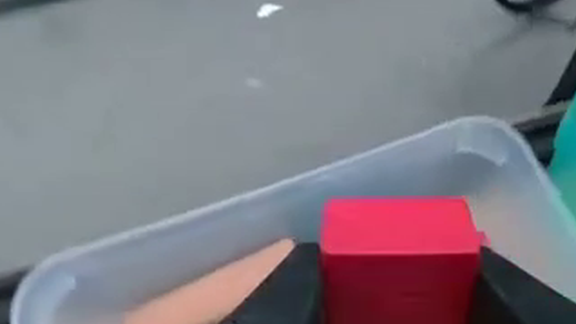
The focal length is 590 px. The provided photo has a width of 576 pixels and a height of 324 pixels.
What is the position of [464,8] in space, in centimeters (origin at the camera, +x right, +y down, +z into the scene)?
(42.9, -37.2, 139.9)

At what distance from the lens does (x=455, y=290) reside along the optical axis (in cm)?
9.0

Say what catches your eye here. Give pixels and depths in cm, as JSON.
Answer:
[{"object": "red bar block", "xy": [399, 321], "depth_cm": 9.3}]

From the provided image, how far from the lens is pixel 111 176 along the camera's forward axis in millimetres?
1243

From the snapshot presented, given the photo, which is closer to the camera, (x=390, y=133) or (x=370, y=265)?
(x=370, y=265)

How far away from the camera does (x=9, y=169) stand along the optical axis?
127.2 cm

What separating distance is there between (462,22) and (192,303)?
1.29 metres

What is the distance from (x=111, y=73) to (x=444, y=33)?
776 millimetres

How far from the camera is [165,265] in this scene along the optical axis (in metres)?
0.22

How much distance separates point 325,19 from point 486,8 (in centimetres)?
39.1

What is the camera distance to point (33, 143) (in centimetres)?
129.8

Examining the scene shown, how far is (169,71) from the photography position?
1.37 m

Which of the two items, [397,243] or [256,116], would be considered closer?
[397,243]

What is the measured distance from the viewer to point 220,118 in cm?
129.6

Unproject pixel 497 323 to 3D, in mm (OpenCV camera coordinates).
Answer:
(30, 23, 80)

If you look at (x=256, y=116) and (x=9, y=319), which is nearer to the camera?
(x=9, y=319)

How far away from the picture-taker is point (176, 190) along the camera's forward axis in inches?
47.83

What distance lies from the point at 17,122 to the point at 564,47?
124.3 cm
